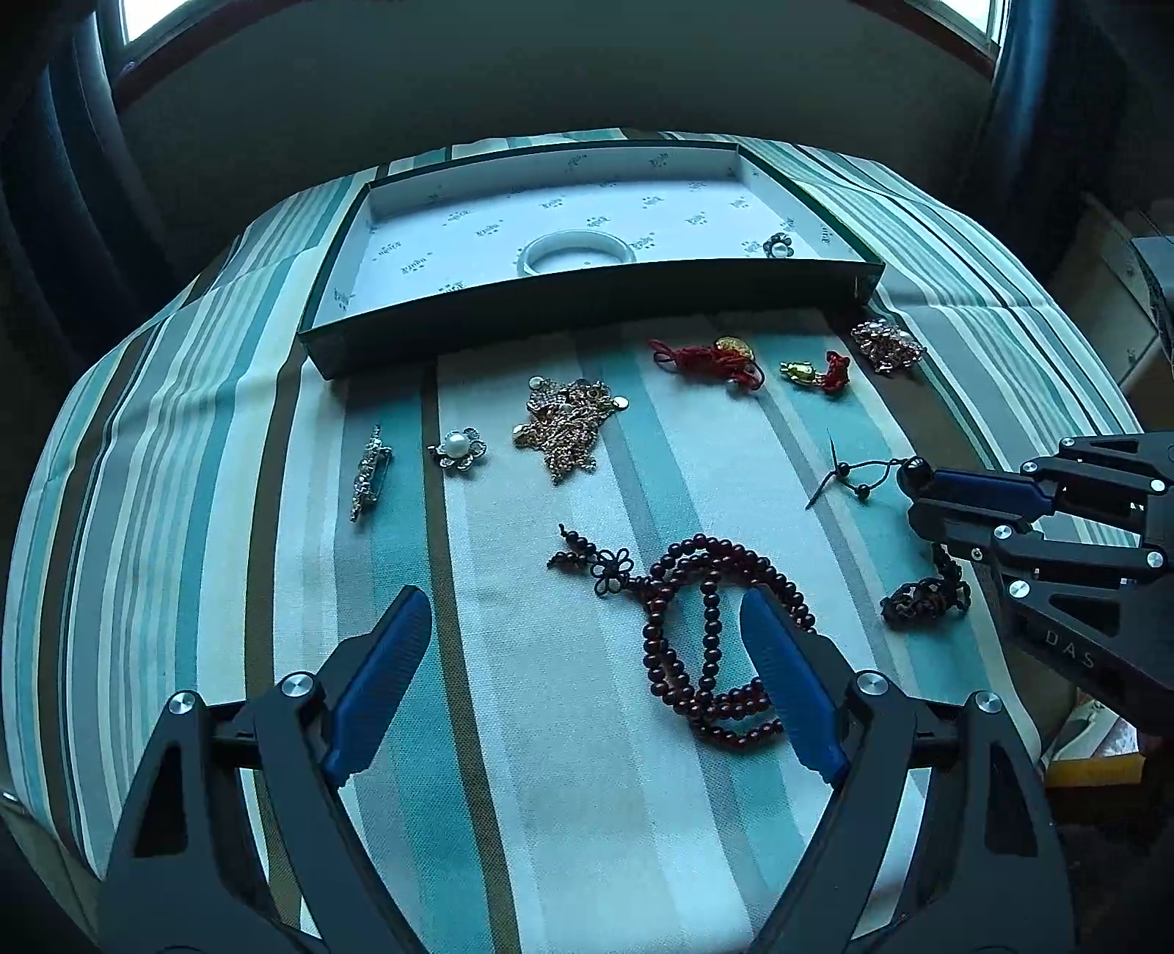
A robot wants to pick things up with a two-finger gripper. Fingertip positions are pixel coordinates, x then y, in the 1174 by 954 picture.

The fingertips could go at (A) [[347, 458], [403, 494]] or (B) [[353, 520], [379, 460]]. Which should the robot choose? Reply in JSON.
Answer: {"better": "A", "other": "finger_hits_object"}

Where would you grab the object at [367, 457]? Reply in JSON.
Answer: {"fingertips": [[341, 471], [404, 479]]}

